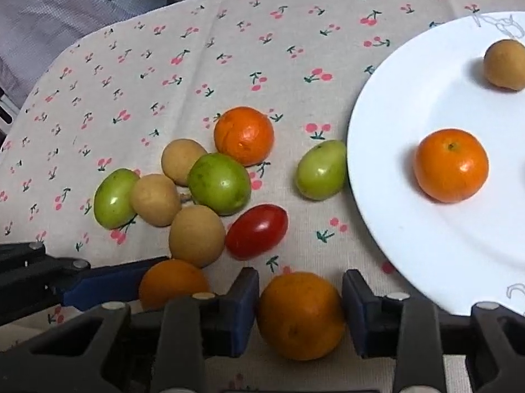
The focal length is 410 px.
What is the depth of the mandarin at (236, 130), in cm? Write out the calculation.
Real size ≈ 3.4 cm
Edges: (217, 120), (271, 149)
Apparent size = sqrt((271 - 217)^2 + (149 - 120)^2) = 61 px
Depth = focal length * real size / apparent size = 410 * 3.4 / 61 = 22.9 cm
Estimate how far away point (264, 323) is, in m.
0.132
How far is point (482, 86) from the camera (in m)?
0.211
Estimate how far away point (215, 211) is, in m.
0.203
